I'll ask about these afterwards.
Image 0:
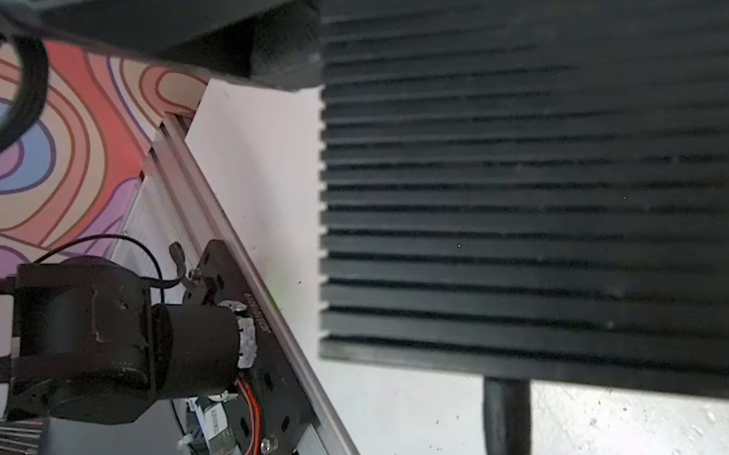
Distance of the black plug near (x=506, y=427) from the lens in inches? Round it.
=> 4 in
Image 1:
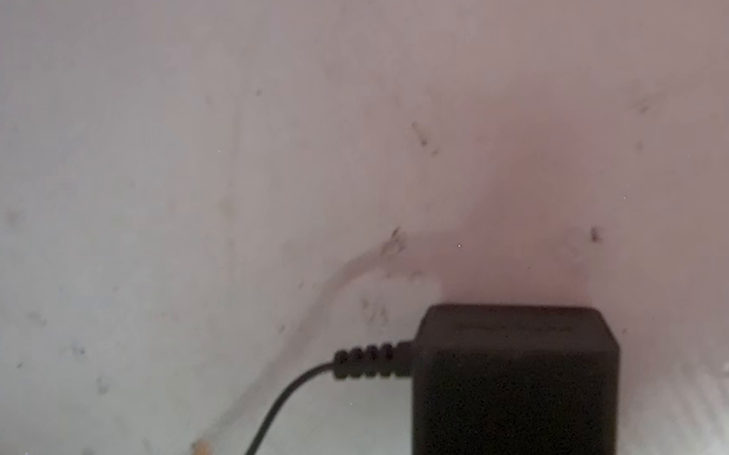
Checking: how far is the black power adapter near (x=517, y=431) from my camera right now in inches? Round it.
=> 3 in
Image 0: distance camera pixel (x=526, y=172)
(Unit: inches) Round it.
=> 3 in
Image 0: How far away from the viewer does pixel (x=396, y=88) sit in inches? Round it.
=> 3 in
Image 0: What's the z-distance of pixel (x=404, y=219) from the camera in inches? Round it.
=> 3 in
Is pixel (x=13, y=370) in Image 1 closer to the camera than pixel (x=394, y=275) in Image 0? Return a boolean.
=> False
